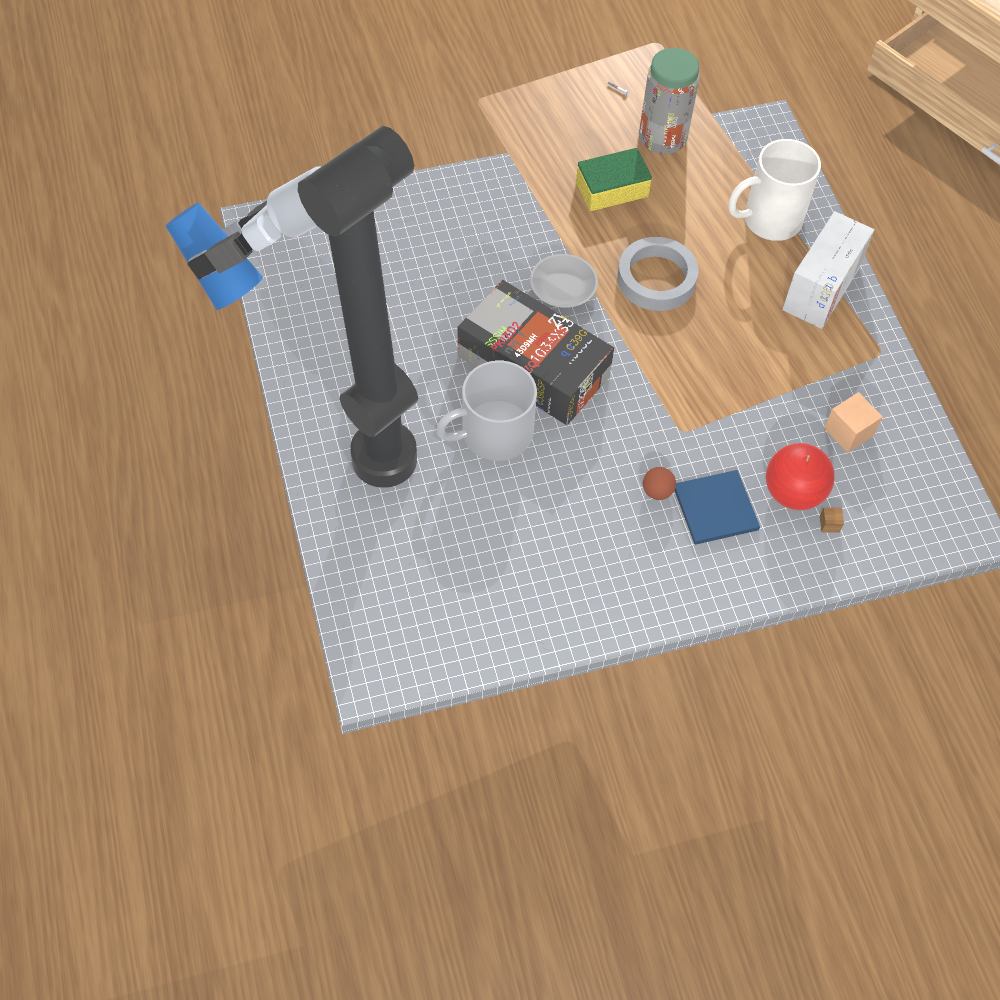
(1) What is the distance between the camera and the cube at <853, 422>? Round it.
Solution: 6ft
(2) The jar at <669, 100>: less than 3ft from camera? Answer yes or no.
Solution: no
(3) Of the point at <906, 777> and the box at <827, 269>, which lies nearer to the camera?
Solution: the box at <827, 269>
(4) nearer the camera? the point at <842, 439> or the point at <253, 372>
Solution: the point at <842, 439>
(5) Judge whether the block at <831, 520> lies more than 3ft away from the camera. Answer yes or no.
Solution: yes
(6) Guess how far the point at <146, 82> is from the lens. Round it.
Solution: 10ft
